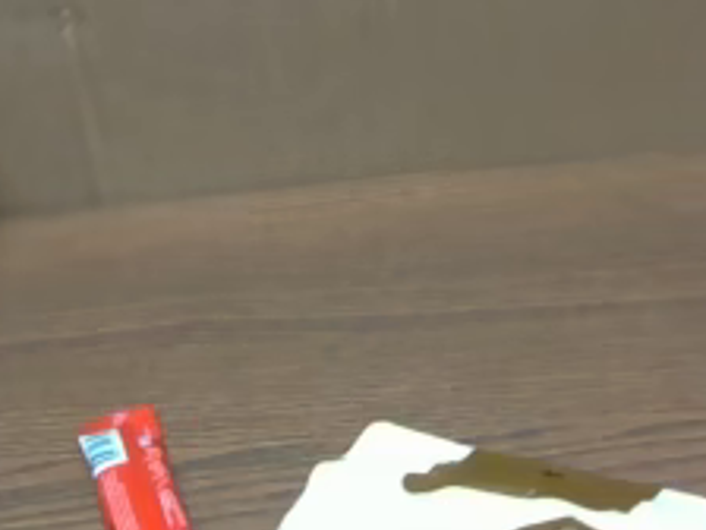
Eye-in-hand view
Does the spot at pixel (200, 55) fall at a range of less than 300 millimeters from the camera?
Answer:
No
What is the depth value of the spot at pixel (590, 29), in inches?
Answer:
About 23.6 inches
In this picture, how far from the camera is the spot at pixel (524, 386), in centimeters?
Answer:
About 43.7 centimeters
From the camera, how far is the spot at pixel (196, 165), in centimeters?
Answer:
About 63.6 centimeters
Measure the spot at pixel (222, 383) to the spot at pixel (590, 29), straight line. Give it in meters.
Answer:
About 0.306 meters
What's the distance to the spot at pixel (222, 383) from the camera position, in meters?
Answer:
About 0.457 meters
